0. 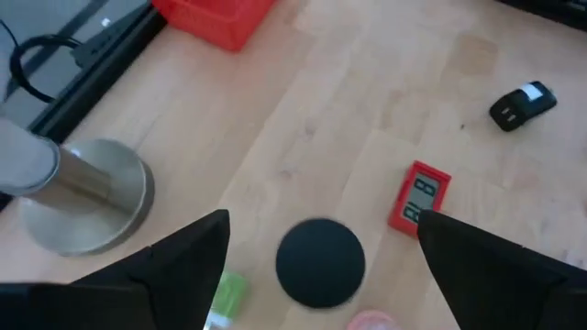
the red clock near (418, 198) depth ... 251 mm
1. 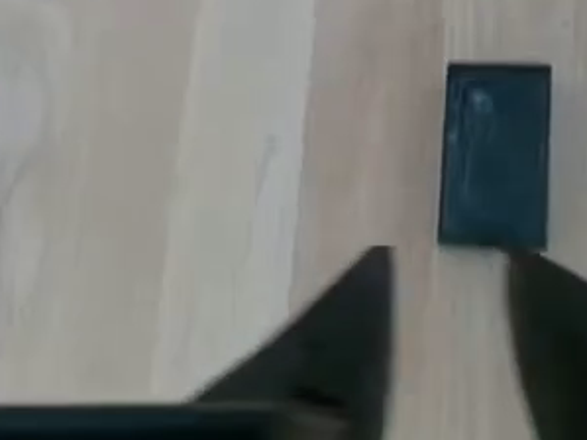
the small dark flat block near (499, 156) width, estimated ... 33 mm
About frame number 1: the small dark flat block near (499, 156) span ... 58 mm
